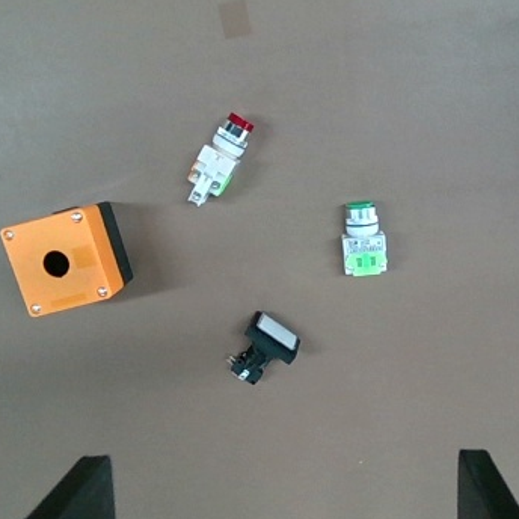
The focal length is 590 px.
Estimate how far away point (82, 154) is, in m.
0.519
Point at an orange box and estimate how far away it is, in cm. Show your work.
Location: (68, 257)
Edge pixels: (55, 214), (81, 306)
Apparent size = sqrt((81 - 55)**2 + (306 - 214)**2) = 96 px
Actual size ~ 7.7 cm
Distance from the camera = focal length * actual size / apparent size = 590 * 7.7 / 96 = 47.3 cm
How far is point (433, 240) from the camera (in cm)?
54.1
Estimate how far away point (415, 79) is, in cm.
51.4
